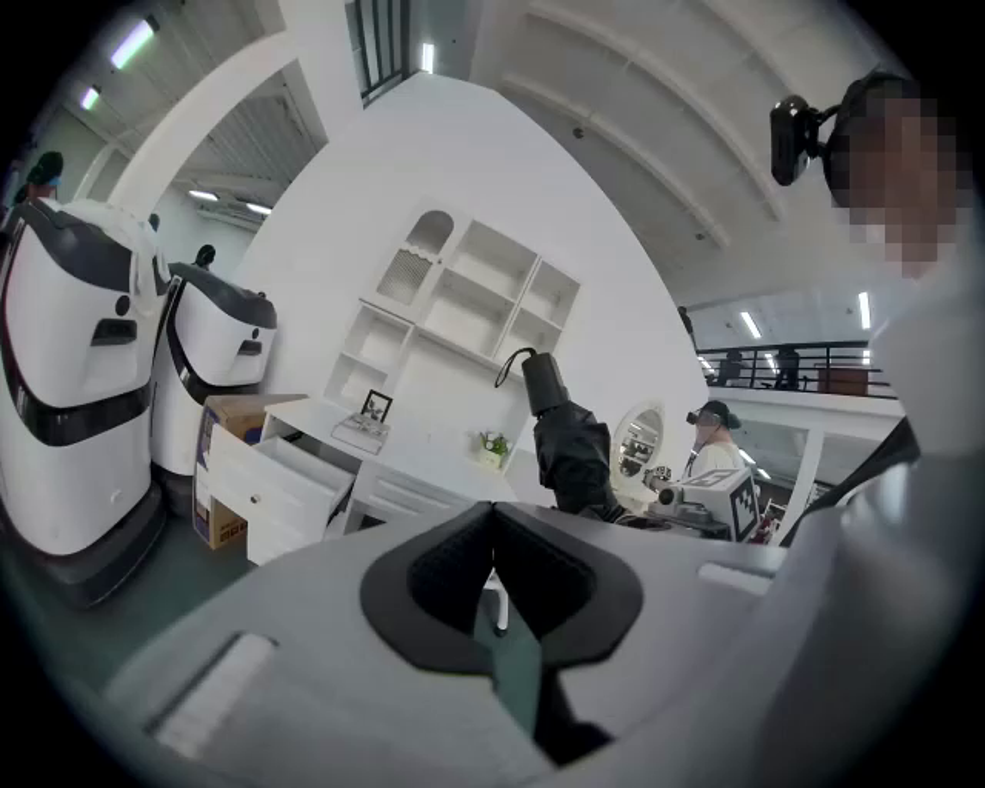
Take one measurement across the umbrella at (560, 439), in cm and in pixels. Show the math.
Actual size ≈ 6.1 cm
Opposite edges: (535, 446), (606, 428)
Size in pixels = √((606 - 535)² + (446 - 428)²) = 73 px
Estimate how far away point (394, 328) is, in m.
1.259
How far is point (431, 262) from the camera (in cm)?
103.8
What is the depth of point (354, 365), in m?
1.218
